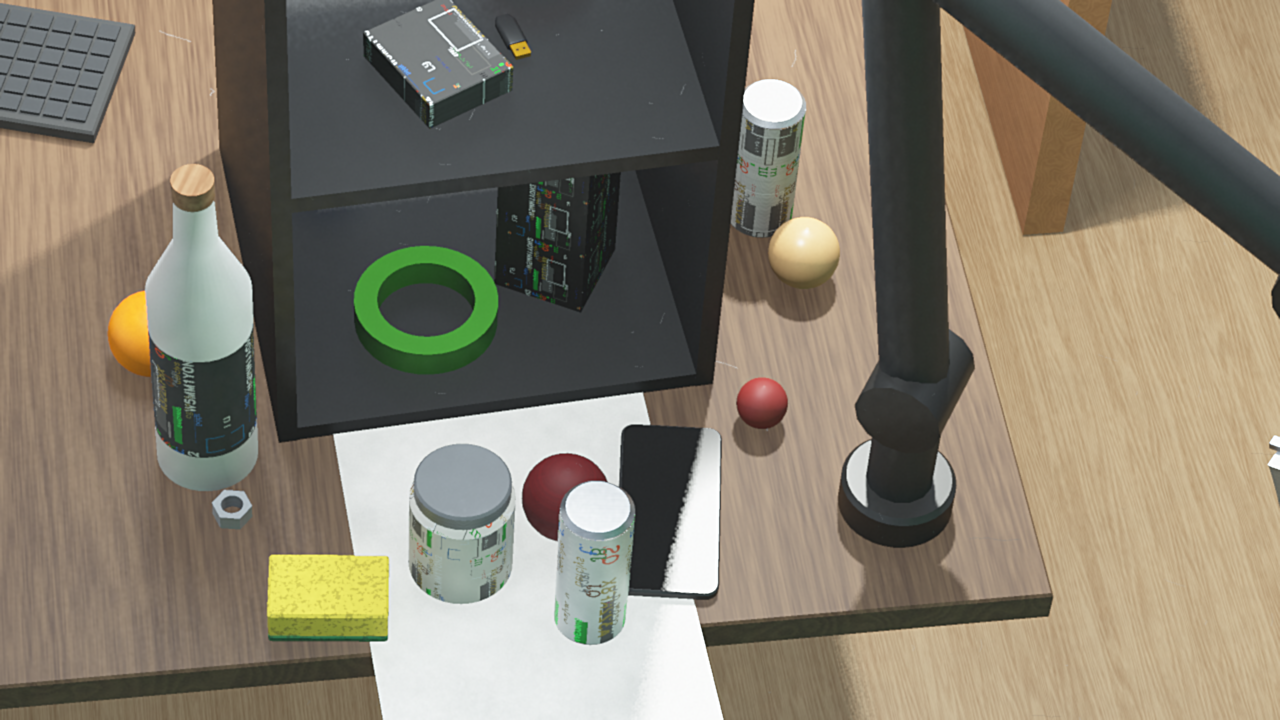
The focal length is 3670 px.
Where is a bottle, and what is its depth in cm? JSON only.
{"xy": [201, 346], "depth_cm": 262.3}
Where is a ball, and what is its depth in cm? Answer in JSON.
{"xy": [804, 253], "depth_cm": 287.2}
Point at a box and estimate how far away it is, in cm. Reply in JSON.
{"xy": [437, 62], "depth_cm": 264.0}
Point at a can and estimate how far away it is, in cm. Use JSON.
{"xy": [593, 562], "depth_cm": 259.6}
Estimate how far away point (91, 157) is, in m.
2.96
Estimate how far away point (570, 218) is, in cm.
278.8
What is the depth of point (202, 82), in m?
3.02
